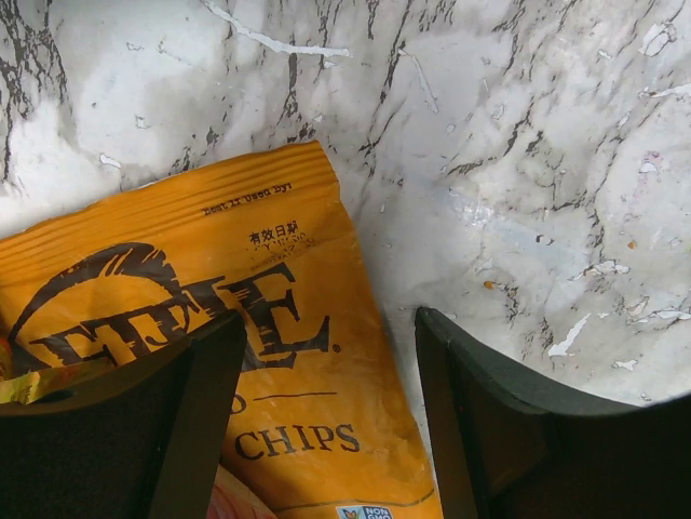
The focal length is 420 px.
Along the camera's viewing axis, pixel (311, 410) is 16 cm out.
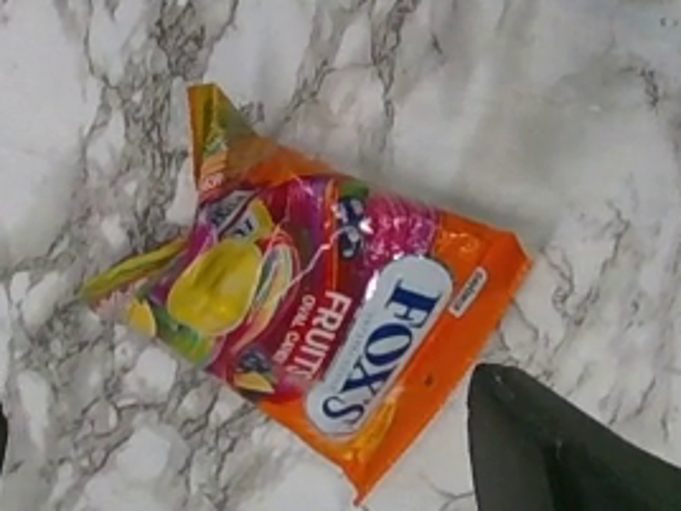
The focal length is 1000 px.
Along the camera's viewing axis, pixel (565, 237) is 41 cm out.
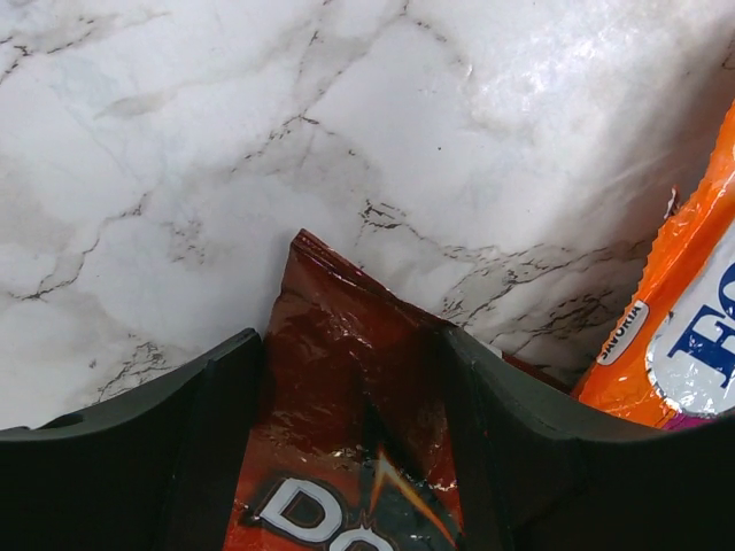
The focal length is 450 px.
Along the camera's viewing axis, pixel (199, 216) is 14 cm out.
